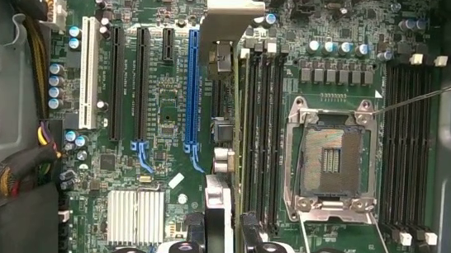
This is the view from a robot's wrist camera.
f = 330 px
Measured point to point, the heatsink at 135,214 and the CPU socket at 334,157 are 6.6 inches apart.
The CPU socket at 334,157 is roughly 3.0 inches across.
